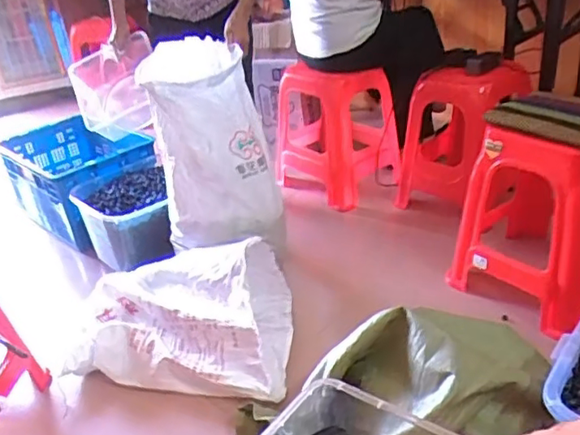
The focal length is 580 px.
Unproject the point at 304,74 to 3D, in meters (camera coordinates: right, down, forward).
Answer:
(0.051, -0.512, 2.086)

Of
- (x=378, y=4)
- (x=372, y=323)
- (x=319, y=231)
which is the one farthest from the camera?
(x=378, y=4)

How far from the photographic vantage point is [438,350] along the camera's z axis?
102.2cm

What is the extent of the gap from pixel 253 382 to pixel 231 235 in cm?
39.5

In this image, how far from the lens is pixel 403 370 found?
1125 mm

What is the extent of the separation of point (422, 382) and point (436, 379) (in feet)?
0.087

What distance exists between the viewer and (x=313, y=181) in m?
2.219

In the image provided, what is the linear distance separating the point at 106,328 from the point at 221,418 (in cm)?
34.6

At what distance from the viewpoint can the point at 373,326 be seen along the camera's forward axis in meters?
1.123

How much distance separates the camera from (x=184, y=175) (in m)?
1.431

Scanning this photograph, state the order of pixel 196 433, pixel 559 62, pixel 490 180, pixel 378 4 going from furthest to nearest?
pixel 559 62, pixel 378 4, pixel 490 180, pixel 196 433

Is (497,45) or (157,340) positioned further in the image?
(497,45)

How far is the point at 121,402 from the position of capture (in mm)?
1439

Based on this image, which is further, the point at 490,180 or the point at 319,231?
the point at 319,231

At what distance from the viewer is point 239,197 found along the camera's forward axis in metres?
1.458

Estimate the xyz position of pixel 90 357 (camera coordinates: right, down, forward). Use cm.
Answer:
(-47.8, 33.6, 140.2)

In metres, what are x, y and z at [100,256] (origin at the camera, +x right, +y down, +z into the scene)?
(-0.623, 0.129, 1.921)

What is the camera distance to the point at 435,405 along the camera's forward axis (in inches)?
38.84

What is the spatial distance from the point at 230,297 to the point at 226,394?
223mm

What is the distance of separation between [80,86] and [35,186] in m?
0.376

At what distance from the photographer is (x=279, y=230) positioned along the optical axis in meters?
1.543

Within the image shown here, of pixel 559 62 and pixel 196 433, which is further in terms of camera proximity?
pixel 559 62

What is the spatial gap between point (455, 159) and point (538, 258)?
45.0 centimetres
